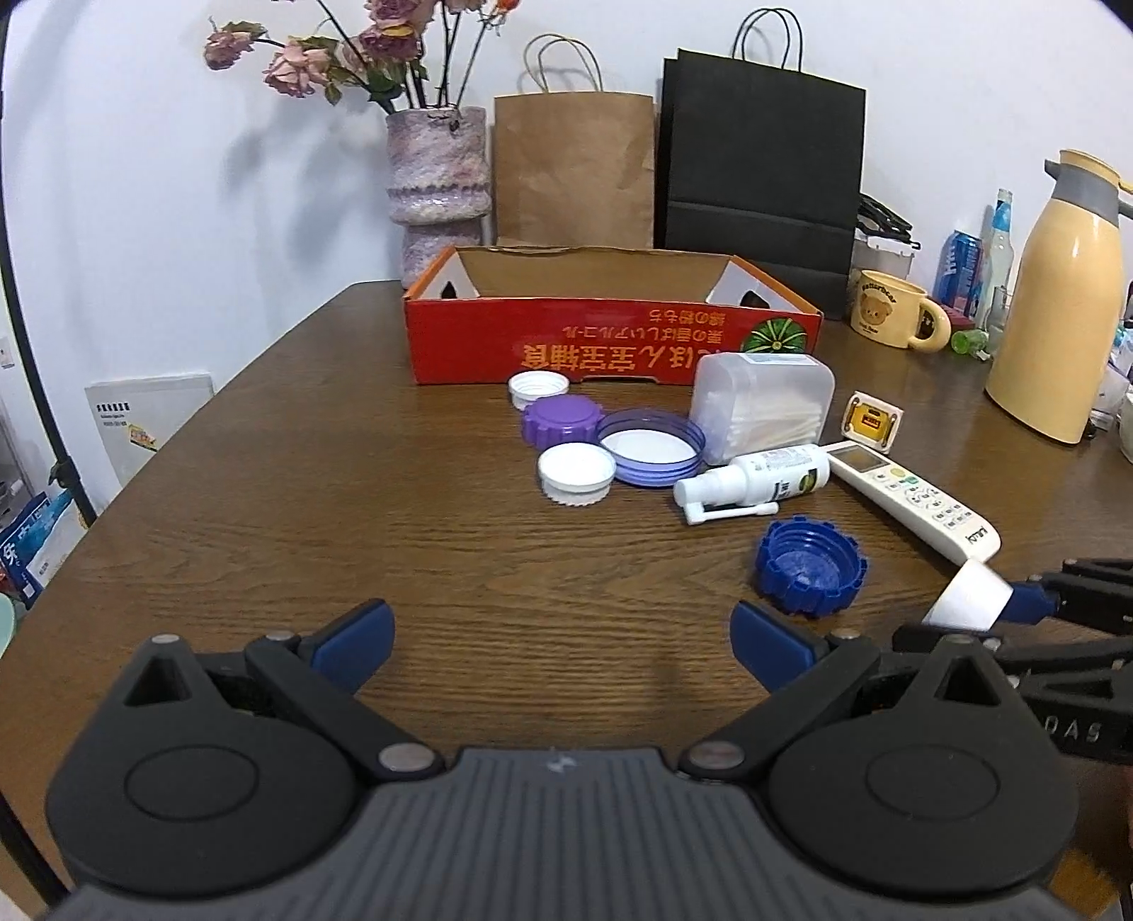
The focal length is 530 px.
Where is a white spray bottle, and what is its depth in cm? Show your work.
Pixel: (758, 479)
Opposite edges: (747, 454), (757, 514)
Span in pixels = sqrt((757 - 747)^2 + (514 - 454)^2) = 61 px
Physical span: about 3.3 cm
Distance = focal length * physical span / span in pixels = 530 * 3.3 / 61 = 28.7 cm
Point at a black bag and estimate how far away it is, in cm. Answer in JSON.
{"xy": [762, 178], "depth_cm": 54.1}
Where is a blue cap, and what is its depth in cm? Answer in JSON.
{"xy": [811, 564], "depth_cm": 23.7}
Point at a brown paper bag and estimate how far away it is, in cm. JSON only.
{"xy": [574, 171], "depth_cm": 59.0}
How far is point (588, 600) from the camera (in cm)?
23.1
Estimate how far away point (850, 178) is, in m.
0.522
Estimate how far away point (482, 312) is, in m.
0.371
